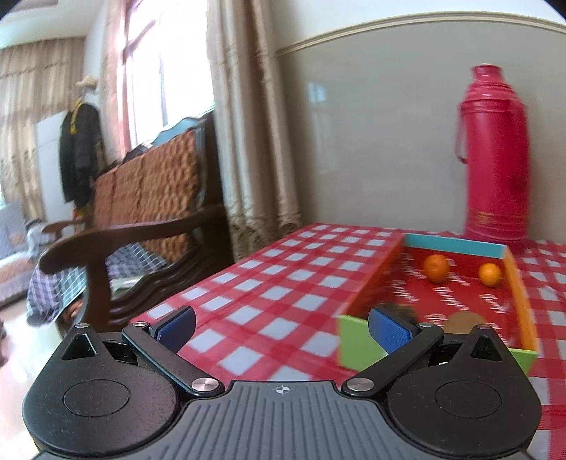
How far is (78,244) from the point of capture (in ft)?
1.499

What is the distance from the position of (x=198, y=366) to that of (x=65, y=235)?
2.089 meters

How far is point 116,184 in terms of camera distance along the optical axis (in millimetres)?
1338

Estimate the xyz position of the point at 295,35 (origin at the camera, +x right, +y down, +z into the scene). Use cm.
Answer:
(3.6, -64.1, 62.0)

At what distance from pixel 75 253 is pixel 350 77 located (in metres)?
0.792

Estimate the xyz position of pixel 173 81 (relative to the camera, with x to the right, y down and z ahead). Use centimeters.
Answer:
(-59.5, -88.6, 114.0)

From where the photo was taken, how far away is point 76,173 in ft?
5.013

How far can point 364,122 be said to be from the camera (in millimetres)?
598

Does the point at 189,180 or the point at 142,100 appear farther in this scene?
the point at 142,100

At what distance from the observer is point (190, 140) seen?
0.806 metres

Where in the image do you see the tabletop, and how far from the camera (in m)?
(269, 283), 0.398 m

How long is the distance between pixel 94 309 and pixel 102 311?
0.075 ft

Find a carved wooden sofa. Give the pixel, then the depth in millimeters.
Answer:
[141, 226], 586 millimeters

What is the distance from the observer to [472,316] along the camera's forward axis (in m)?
0.183

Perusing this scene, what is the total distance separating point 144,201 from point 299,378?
1.083m

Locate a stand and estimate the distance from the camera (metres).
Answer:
(79, 155), 1.487 metres

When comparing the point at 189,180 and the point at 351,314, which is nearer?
the point at 351,314

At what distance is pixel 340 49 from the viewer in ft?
1.832

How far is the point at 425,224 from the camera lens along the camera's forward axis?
578 millimetres

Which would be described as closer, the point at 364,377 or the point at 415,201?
the point at 364,377
